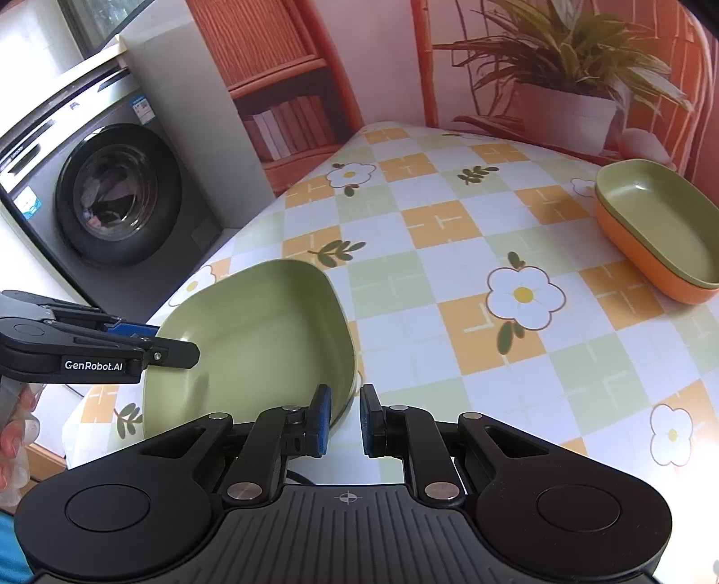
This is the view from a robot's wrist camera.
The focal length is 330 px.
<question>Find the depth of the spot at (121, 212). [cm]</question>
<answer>102.9 centimeters.</answer>
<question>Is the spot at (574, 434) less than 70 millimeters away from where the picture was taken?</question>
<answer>No.</answer>
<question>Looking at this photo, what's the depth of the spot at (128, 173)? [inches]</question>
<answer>38.8 inches.</answer>
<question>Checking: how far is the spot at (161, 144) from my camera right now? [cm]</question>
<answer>95.7 centimeters.</answer>
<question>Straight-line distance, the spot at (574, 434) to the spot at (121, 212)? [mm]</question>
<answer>1392 millimeters.</answer>
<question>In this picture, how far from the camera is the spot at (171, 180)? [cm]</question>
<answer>104.3 centimeters.</answer>
